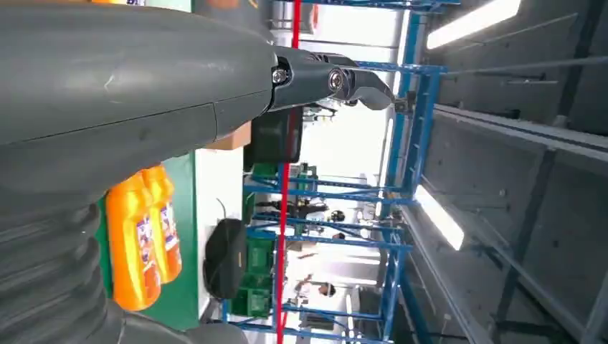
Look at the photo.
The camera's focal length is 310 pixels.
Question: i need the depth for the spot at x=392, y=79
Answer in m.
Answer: Estimated at 4.543 m.

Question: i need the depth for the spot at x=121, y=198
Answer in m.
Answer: Estimated at 0.504 m.

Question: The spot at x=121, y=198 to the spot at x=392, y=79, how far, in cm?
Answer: The distance is about 455.9 cm.

